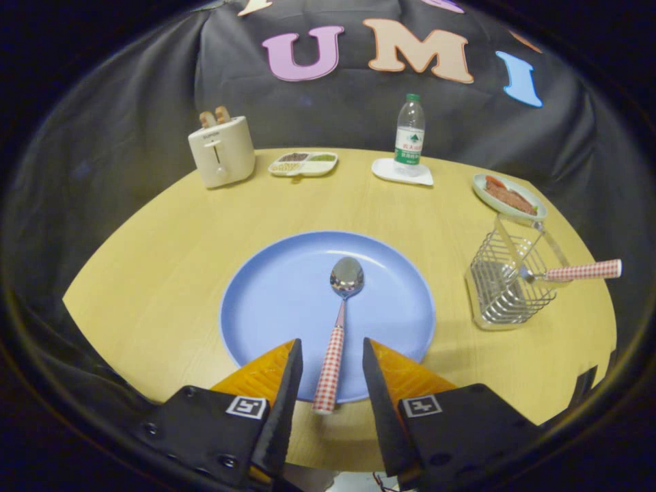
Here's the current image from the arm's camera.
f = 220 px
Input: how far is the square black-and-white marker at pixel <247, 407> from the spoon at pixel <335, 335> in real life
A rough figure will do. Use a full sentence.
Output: The distance of the spoon at pixel <335, 335> from the square black-and-white marker at pixel <247, 407> is about 0.12 m.
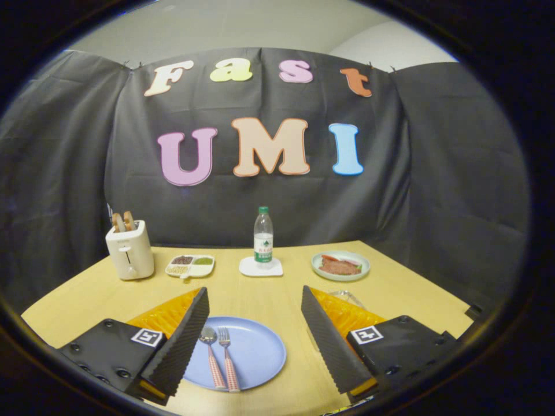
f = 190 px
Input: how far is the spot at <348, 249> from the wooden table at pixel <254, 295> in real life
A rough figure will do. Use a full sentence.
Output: The distance of the wooden table at pixel <254, 295> from the spot at <348, 249> is about 0.50 m.
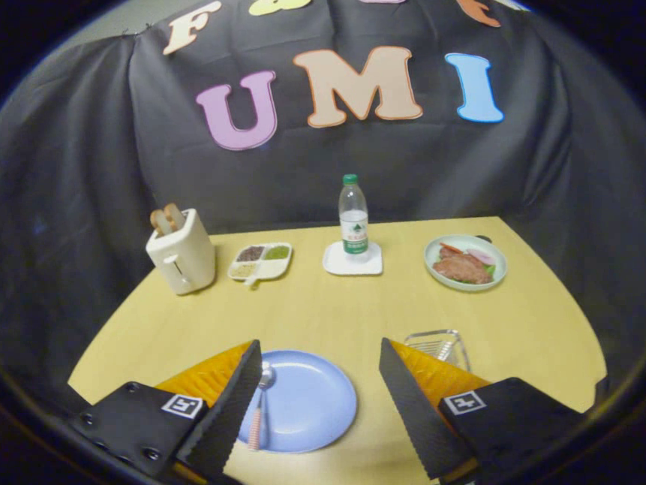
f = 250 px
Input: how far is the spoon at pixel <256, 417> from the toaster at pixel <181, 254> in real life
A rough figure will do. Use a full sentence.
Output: The distance of the toaster at pixel <181, 254> from the spoon at pixel <256, 417> is about 0.42 m.
